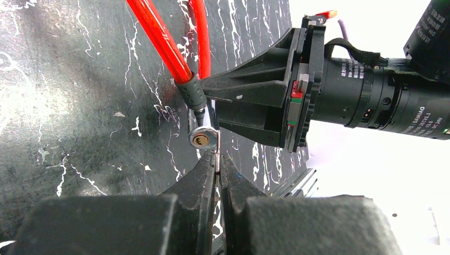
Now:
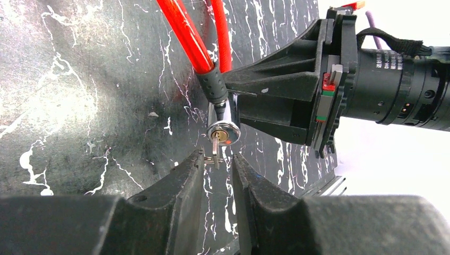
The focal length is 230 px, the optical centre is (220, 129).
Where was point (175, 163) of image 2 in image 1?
[146, 167]
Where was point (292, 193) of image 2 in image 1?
[267, 188]
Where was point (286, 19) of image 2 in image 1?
[258, 13]
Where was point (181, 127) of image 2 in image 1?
[151, 127]
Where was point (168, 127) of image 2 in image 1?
[137, 128]
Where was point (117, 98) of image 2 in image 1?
[74, 97]
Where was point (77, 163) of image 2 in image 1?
[26, 175]
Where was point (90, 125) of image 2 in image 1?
[41, 129]
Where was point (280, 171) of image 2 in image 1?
[255, 167]
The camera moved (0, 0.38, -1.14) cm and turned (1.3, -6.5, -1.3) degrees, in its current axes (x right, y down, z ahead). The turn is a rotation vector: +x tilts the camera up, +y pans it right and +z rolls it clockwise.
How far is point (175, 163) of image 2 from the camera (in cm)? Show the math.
Same point in image 1: (146, 167)
Lens distortion: small
Corrected for the turn = (146, 167) rotated by (-1.3, 6.5, 1.3) degrees = (173, 170)
Parallax in y = 170 − 163 = 7 px, too small to triangulate
Depth by eye ≈ 20.5 cm
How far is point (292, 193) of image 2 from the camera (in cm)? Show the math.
Same point in image 1: (267, 188)
Lens distortion: small
Corrected for the turn = (267, 188) rotated by (-1.3, 6.5, 1.3) degrees = (294, 197)
Parallax in y = 197 − 193 = 4 px, too small to triangulate
Depth by eye ≈ 39.6 cm
